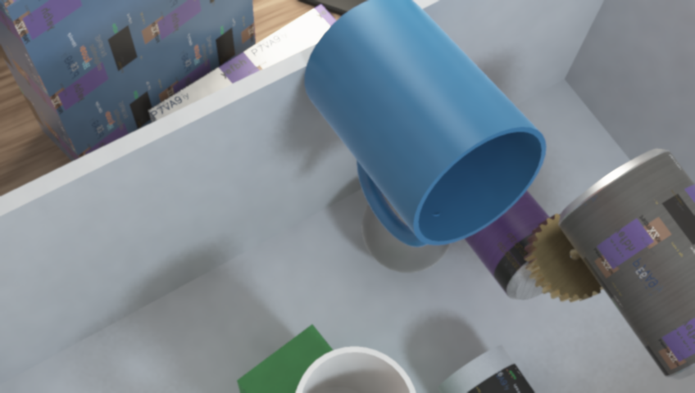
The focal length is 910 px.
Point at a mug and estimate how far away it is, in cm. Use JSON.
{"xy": [421, 124], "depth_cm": 44.1}
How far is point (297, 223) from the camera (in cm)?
69.3
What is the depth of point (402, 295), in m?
0.674
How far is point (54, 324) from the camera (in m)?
0.599
